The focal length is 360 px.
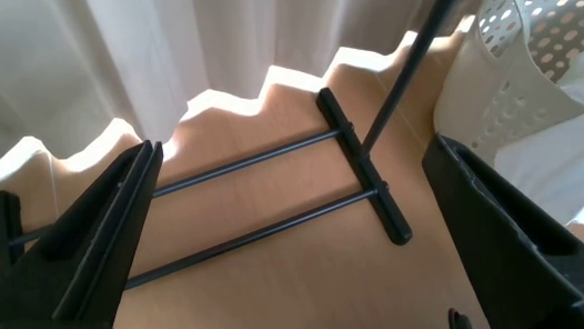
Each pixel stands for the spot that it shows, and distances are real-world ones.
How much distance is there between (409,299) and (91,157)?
74.7 cm

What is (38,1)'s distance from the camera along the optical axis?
1.663 ft

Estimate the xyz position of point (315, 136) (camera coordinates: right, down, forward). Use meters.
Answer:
(0.053, -0.067, 0.867)

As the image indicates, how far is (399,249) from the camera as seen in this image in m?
0.772

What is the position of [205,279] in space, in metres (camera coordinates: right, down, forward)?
(-0.171, 0.226, 0.711)

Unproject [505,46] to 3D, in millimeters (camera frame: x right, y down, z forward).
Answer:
(346, -193, 620)

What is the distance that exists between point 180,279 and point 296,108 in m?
0.483

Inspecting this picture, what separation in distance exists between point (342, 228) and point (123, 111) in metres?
0.517

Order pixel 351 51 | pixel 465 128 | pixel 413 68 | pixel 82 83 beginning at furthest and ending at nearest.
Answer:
pixel 351 51
pixel 465 128
pixel 82 83
pixel 413 68

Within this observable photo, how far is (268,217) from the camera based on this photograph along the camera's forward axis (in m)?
0.780

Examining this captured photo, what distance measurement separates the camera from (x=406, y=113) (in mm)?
938

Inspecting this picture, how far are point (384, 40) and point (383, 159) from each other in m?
0.314

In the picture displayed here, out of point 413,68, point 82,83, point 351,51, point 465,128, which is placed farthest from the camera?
point 351,51

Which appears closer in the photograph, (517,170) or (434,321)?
(517,170)

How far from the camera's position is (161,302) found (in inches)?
26.90

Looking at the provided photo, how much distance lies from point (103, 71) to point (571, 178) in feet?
2.527

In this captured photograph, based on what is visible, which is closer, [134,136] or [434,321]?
[434,321]

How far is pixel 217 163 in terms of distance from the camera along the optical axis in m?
0.831

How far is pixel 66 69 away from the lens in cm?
61.8

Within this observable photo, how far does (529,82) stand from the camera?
1.923 feet

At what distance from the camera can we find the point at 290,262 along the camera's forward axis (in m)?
0.741

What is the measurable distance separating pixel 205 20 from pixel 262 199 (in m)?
0.380

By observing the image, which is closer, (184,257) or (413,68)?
(413,68)
